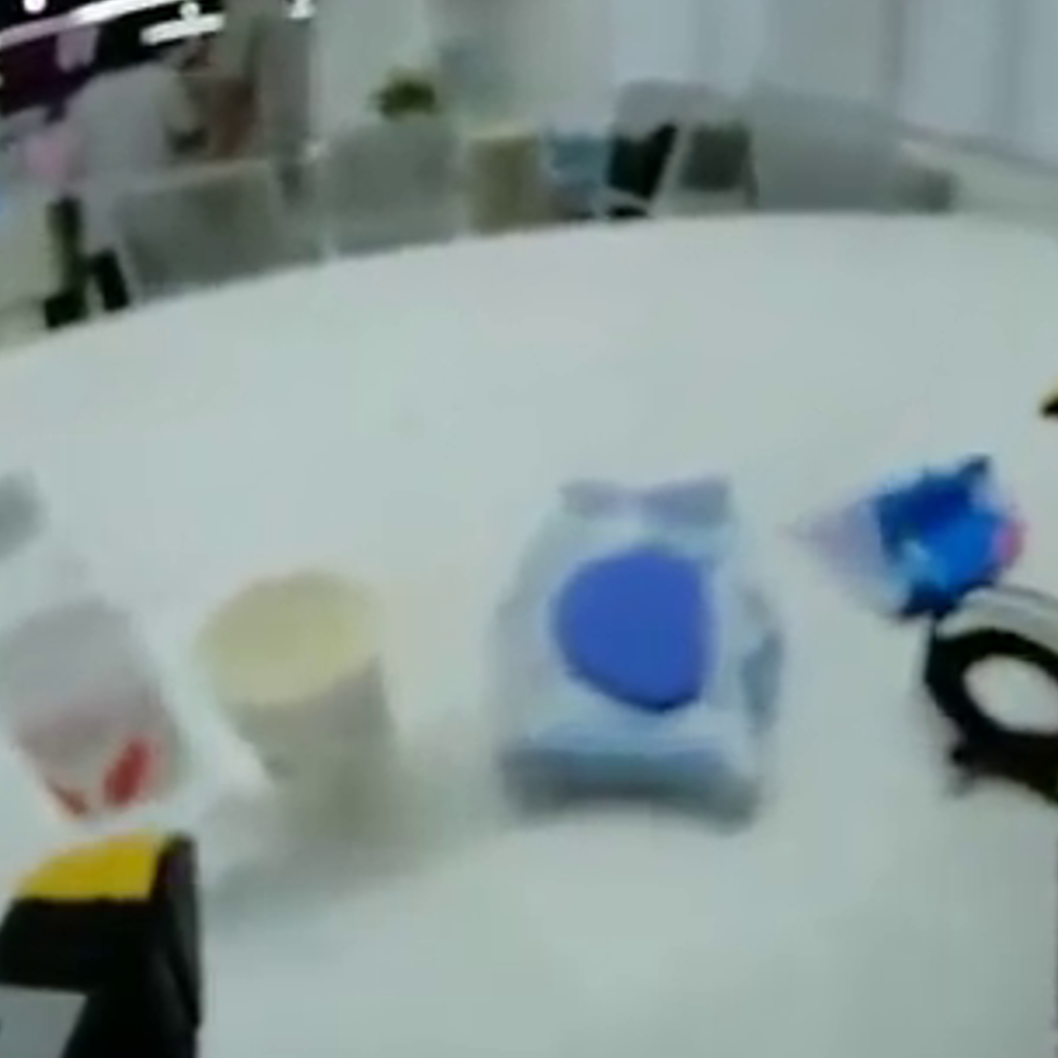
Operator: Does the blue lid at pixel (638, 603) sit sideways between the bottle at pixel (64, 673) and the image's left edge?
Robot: no
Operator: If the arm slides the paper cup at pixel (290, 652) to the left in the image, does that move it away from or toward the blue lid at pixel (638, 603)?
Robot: away from
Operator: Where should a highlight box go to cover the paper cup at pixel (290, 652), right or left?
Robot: left
